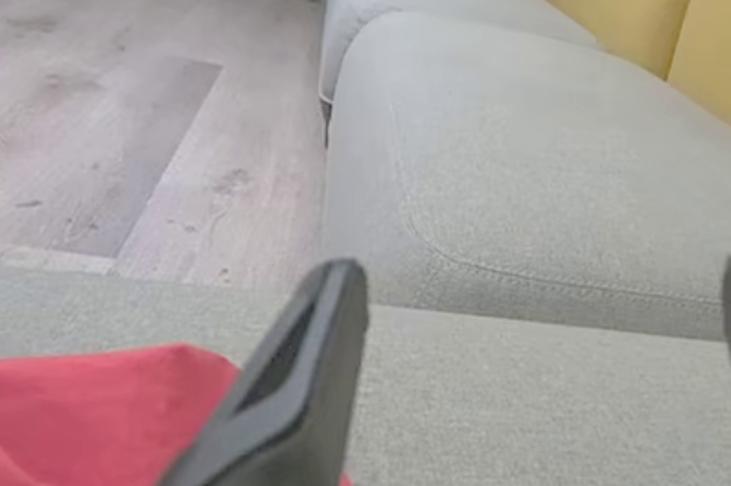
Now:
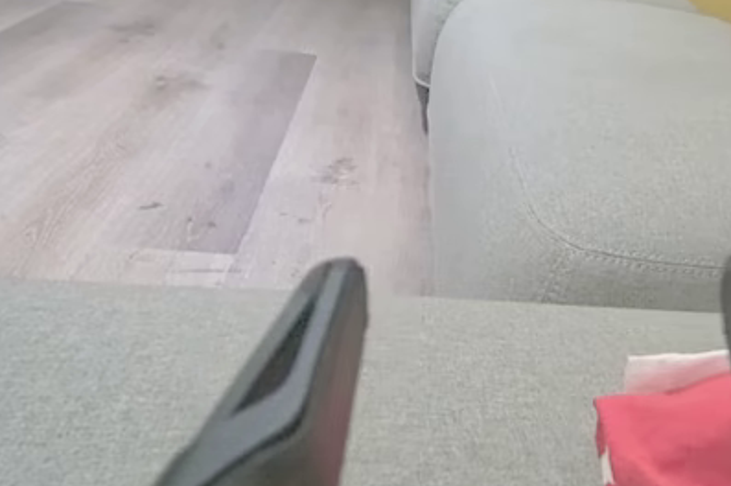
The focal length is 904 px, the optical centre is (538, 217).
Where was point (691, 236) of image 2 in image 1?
[562, 255]
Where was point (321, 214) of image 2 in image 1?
[209, 223]
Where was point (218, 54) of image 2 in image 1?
[117, 56]
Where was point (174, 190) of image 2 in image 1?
[57, 189]
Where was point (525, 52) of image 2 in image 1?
[425, 73]
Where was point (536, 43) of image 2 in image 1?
[437, 65]
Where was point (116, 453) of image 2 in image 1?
out of view
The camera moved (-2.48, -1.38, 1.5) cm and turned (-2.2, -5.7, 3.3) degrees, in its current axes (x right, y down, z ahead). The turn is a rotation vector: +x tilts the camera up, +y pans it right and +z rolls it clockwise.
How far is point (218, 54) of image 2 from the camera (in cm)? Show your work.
Same point in image 1: (117, 56)
Lens distortion: small
Without the rotation = (117, 56) rotated by (2.2, 5.7, -3.3) degrees = (210, 48)
Shift in x = 210 - 218 = -8 px, too small to triangulate
Depth by eye ≈ 217.6 cm
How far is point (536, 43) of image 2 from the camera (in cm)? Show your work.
Same point in image 1: (437, 65)
Lens distortion: small
Without the rotation = (437, 65) rotated by (2.2, 5.7, -3.3) degrees = (517, 34)
Shift in x = 517 - 536 = -19 px
Pixels from centre = 517 - 538 = -21 px
Depth = (focal length · move right - pixels from centre · move ahead) / shift = (904 · (-2.48) - (-21) · 1.5) / (-19) = (-2241.92 - (-31.5)) / (-19) = -2210.42 / (-19) = 116.3 cm
